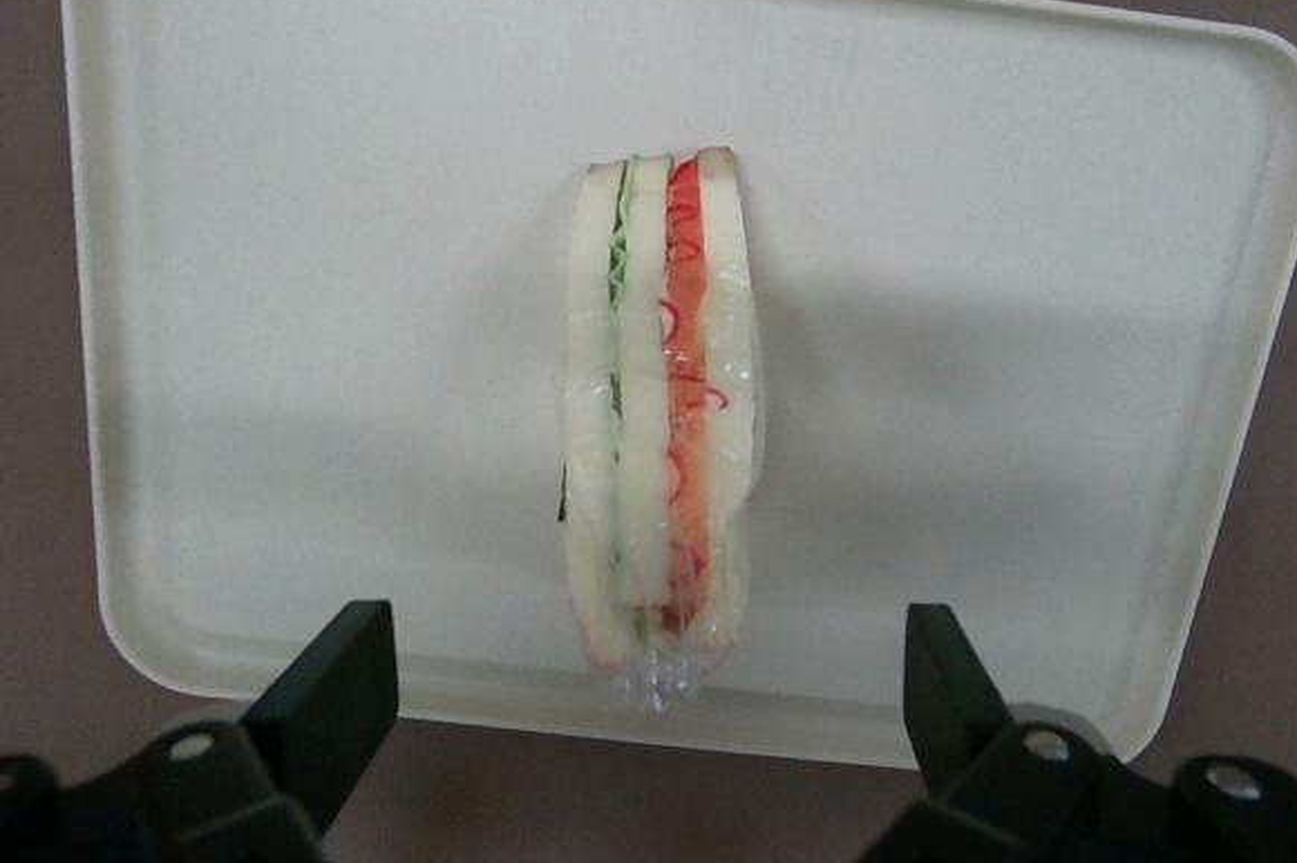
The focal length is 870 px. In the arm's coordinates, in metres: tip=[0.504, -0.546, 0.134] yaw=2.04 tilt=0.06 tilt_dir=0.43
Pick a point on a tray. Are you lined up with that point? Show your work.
Tray: at (294, 238)
Spot straight below the gripper: (667, 533)
Offset right in the picture ≈ -0.125 m
Offset up in the picture ≈ 0.059 m
Picture right, in the arm's axes = (cos(yaw), sin(yaw)) = (cos(2.04), sin(2.04)) = (-0.452, 0.892)
Picture up, in the arm's axes = (-sin(yaw), cos(yaw)) = (-0.892, -0.452)
Move = offset right * picture right + offset up * picture up = -0.125 * (-0.452, 0.892) + 0.059 * (-0.892, -0.452) = (0.004, -0.138) m
Goal = tip + move = (0.504, -0.546) + (0.004, -0.138) = (0.508, -0.684) m
Distance to move = sqrt(0.004^2 + (-0.138)^2) = 0.138 m
Lined up (within 0.02 m)? 0.138 >= 0.02, so no
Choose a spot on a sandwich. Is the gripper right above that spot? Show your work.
Sandwich: at (654, 419)
Spot straight below the gripper: (667, 533)
Offset right in the picture ≈ -0.004 m
Offset up in the picture ≈ 0.020 m
Picture right, in the arm's axes = (cos(yaw), sin(yaw)) = (cos(2.04), sin(2.04)) = (-0.452, 0.892)
Picture up, in the arm's axes = (-sin(yaw), cos(yaw)) = (-0.892, -0.452)
Move = offset right * picture right + offset up * picture up = -0.004 * (-0.452, 0.892) + 0.020 * (-0.892, -0.452) = (-0.016, -0.013) m
Goal = tip + move = (0.504, -0.546) + (-0.016, -0.013) = (0.488, -0.559) m
Distance to move = sqrt((-0.016)^2 + (-0.013)^2) = 0.021 m
Lined up (within 0.02 m)? 0.021 >= 0.02, so no
